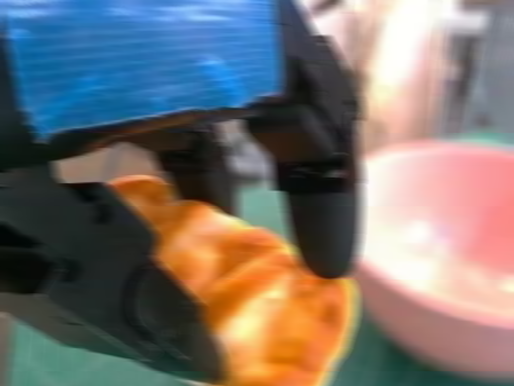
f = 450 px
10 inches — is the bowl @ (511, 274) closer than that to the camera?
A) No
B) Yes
A)
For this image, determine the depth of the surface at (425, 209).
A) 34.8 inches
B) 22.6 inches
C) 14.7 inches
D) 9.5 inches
C)
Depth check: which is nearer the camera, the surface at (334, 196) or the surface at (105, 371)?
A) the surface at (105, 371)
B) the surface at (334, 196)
B)
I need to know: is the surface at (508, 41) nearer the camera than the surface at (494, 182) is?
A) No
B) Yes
A)
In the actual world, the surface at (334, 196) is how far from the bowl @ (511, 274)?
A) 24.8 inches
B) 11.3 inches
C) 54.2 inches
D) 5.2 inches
B)
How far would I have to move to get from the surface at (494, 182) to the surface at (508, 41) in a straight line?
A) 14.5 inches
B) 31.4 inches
B)
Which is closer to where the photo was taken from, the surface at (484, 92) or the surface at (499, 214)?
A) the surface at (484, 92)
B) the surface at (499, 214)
B)
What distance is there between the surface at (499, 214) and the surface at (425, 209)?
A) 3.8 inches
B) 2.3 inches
B)
